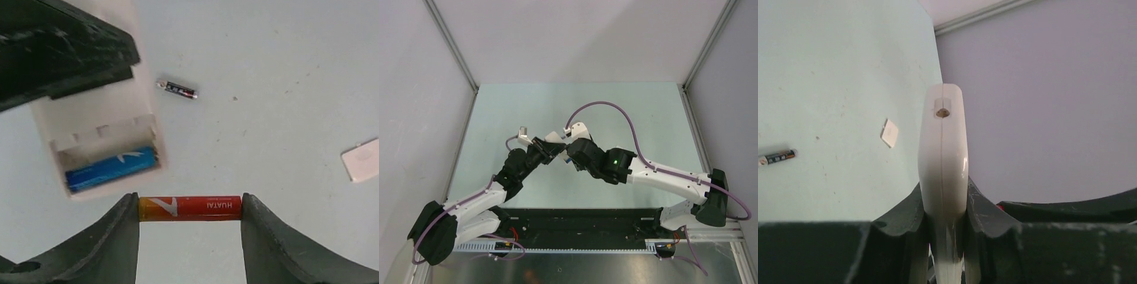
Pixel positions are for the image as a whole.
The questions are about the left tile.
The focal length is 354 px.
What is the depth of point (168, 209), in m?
0.139
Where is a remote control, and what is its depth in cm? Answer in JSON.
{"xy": [95, 120], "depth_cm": 16.1}
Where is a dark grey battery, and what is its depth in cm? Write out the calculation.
Location: (176, 89)
Endpoints: (156, 82), (197, 95)
Apparent size = √((197 - 156)² + (95 - 82)²) = 43 px
True size ≈ 4.3 cm
Depth = focal length × true size / apparent size = 354 × 4.3 / 43 = 35.4 cm
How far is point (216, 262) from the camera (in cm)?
35.5
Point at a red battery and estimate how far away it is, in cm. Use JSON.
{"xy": [190, 208], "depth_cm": 14.0}
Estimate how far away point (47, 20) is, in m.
0.131
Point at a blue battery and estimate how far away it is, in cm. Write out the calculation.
Location: (111, 168)
Endpoints: (68, 183), (154, 154)
Apparent size = √((154 - 68)² + (183 - 154)²) = 91 px
True size ≈ 4.3 cm
Depth = focal length × true size / apparent size = 354 × 4.3 / 91 = 16.7 cm
